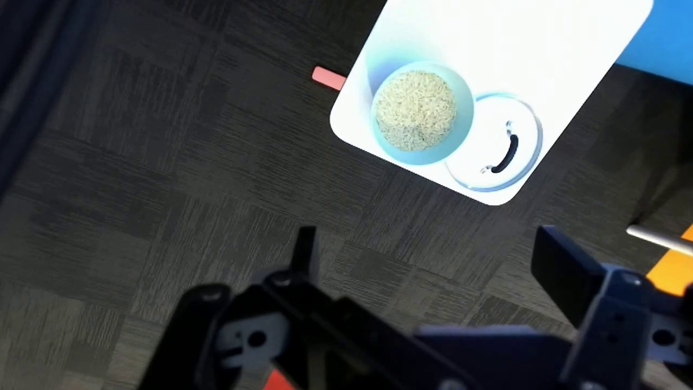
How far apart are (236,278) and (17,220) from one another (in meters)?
0.73

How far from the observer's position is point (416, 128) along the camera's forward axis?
59.8 centimetres

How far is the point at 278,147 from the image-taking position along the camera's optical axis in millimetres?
1284

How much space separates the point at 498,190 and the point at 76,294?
1490 millimetres

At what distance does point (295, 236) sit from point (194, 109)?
0.54 metres

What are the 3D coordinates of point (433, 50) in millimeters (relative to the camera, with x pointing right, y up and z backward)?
(124, 216, -587)

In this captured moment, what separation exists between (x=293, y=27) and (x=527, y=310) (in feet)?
4.53

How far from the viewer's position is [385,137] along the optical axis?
59.8cm

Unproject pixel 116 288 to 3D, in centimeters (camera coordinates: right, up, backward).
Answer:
(-84.3, -33.5, -143.8)

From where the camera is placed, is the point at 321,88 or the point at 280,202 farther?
the point at 280,202

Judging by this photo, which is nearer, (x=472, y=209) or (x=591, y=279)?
(x=591, y=279)

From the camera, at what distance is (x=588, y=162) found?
4.496 ft

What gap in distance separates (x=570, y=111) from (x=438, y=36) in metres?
0.25

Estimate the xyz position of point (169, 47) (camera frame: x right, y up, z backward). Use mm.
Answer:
(-518, 428, -1145)

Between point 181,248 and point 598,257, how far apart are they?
155.0 cm

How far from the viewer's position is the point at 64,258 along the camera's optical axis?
136.9 centimetres

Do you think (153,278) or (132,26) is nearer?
(132,26)

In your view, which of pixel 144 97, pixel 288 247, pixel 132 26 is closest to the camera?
pixel 132 26

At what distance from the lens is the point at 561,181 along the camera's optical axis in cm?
138.9

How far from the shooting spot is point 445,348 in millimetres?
90

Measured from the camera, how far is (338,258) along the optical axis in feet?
4.81

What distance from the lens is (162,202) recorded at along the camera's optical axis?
4.350 ft

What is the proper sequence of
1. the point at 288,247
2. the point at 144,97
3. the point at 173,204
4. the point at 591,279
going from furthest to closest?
the point at 288,247 → the point at 173,204 → the point at 144,97 → the point at 591,279
